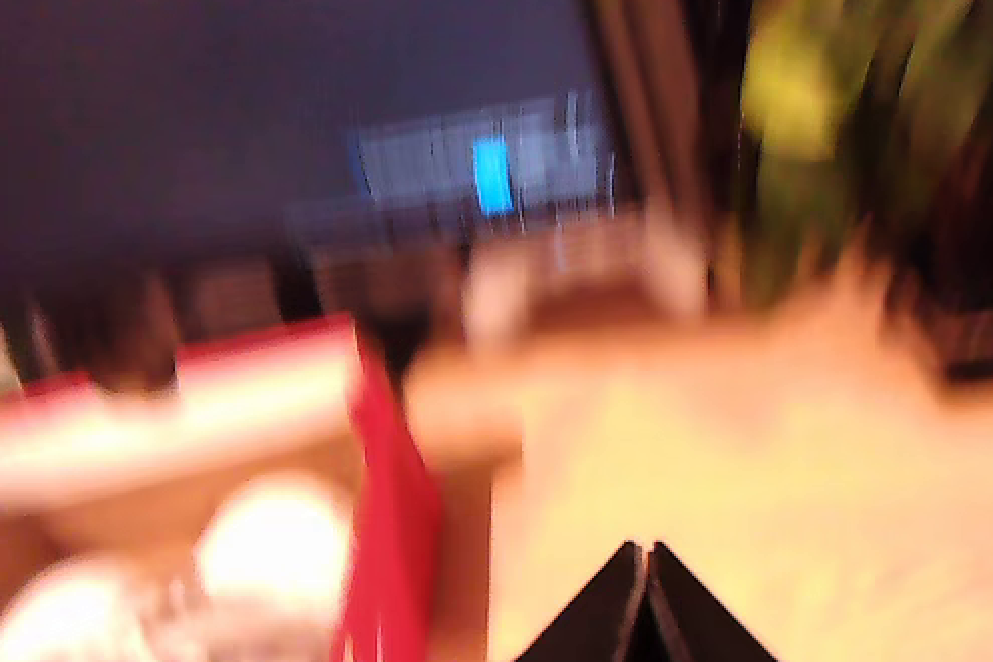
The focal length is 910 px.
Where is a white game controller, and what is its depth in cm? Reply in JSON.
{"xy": [598, 251], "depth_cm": 58.4}
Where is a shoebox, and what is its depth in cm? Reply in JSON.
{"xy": [89, 470], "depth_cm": 38.0}
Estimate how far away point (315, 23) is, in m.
0.393
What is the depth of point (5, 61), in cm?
42.6
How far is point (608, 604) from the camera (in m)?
0.109
